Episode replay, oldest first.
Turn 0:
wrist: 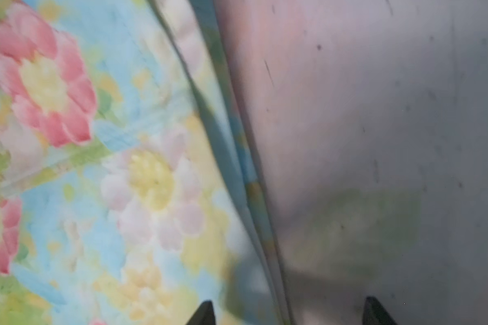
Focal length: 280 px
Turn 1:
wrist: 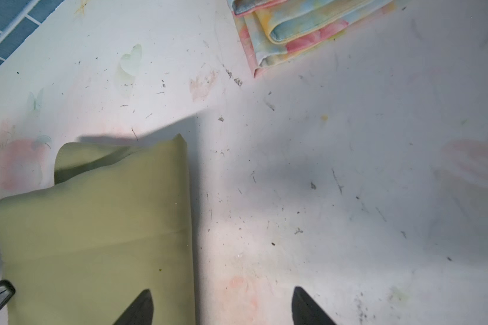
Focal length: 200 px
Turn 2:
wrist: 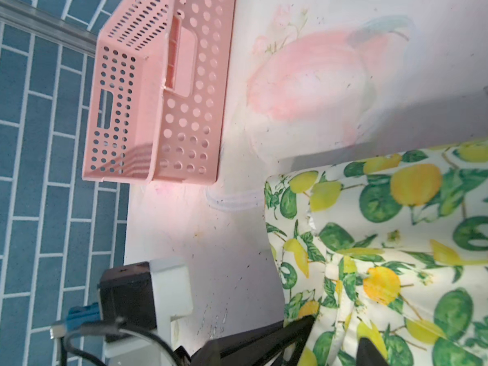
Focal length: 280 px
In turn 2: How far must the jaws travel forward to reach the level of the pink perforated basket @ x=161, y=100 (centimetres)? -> Around 22.4 centimetres to go.
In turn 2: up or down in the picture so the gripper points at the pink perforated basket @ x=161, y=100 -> Up, as the camera sees it.
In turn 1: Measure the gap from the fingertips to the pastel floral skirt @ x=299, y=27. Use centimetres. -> Something like 16.8 centimetres.
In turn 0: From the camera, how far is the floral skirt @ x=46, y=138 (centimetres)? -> 11.8 centimetres.
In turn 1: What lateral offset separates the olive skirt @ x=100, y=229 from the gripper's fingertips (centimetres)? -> 9.4 centimetres left, roughly.
